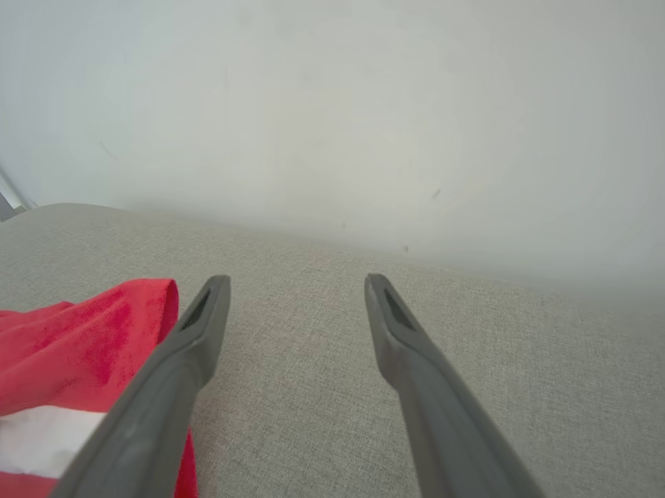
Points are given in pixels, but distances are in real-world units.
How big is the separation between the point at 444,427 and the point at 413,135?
0.327 metres

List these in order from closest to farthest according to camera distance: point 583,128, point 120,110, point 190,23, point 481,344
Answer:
point 481,344 → point 583,128 → point 190,23 → point 120,110

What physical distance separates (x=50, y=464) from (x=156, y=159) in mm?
470

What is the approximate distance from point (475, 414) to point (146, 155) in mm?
581

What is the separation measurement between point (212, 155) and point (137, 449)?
0.463 metres

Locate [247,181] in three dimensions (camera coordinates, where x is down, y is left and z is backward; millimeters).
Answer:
(-96, 120, -471)

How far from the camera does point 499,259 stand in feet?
1.328

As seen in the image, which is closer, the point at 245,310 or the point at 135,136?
the point at 245,310

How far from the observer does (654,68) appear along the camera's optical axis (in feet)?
0.830

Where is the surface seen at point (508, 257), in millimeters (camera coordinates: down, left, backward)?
(10, -200, -400)

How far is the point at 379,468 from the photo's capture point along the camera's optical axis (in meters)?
0.173

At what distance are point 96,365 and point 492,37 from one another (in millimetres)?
349

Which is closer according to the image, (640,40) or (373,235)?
(640,40)

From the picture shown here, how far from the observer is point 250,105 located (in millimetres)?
393

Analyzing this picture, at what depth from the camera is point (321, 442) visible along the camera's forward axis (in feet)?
0.602

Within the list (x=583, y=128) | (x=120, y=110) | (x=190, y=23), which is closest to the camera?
(x=583, y=128)

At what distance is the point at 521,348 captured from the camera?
227 mm

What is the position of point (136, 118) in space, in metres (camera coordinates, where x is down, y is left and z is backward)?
(-0.191, 0.286, -0.470)

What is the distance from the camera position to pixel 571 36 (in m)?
0.259

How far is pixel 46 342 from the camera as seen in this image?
0.511 feet

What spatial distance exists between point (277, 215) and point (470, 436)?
1.470ft

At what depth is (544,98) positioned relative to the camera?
0.291 metres

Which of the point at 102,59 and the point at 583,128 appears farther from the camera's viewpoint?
the point at 102,59
